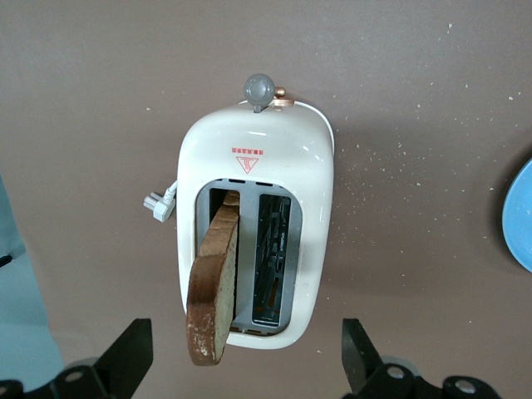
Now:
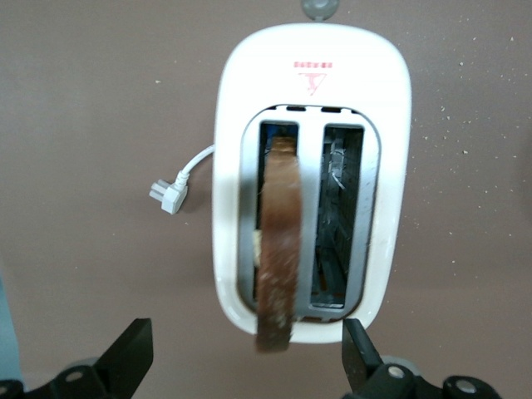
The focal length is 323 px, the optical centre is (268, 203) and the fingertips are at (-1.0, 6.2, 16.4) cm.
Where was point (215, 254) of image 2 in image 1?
[180, 278]
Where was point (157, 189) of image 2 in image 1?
[149, 202]
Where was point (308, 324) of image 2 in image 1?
[251, 335]
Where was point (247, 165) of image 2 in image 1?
[201, 219]
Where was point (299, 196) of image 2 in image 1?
[218, 270]
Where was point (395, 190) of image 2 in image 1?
[315, 246]
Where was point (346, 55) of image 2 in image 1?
[274, 144]
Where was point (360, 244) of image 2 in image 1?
[288, 283]
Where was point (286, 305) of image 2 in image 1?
[206, 343]
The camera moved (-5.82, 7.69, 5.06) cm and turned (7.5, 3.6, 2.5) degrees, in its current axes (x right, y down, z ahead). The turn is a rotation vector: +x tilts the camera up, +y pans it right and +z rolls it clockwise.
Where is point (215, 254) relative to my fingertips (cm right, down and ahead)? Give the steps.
Match in image 1: (180, 278)
Lens distortion: small
Without the rotation = (180, 278) rotated by (-7.5, -3.6, -2.5) degrees = (158, 331)
Shift in y = 331 − 254 = 77 px
Pixels from centre = 331 − 203 = 128 px
Depth = (focal length × move down − pixels from centre × move ahead) ÷ shift = (323 × 7.69 − 128 × 5.06) ÷ 77 = (2483.87 − 647.68) ÷ 77 = 1836.19 ÷ 77 = 23.8 cm
Right of the camera = (x − centre x) × depth ÷ focal length = (215 − 268) × 23.8 ÷ 323 = -3.9 cm
Down from the camera = (y − centre y) × depth ÷ focal length = (254 − 203) × 23.8 ÷ 323 = 3.8 cm
Offset = (right, down, depth) − fingertips = (-3.9, 3.8, 23.8) − (-1.0, 6.2, 16.4) = (-2.9, -2.4, 7.4) cm
Between the fingers? no
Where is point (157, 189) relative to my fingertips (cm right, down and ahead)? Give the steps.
Match in image 1: (149, 202)
Lens distortion: small
Without the rotation = (149, 202) rotated by (-7.5, -3.6, -2.5) degrees = (125, 251)
Shift in y = 251 − 189 = 62 px
Pixels from centre = 251 − 203 = 48 px
Depth = (focal length × move down − pixels from centre × move ahead) ÷ shift = (323 × 7.69 − 48 × 5.06) ÷ 62 = (2483.87 − 242.88) ÷ 62 = 2240.99 ÷ 62 = 36.1 cm
Right of the camera = (x − centre x) × depth ÷ focal length = (157 − 268) × 36.1 ÷ 323 = -12.4 cm
Down from the camera = (y − centre y) × depth ÷ focal length = (189 − 203) × 36.1 ÷ 323 = -1.6 cm
Offset = (right, down, depth) − fingertips = (-12.4, -1.6, 36.1) − (-1.0, 6.2, 16.4) = (-11.4, -7.8, 19.7) cm
Between the fingers? no
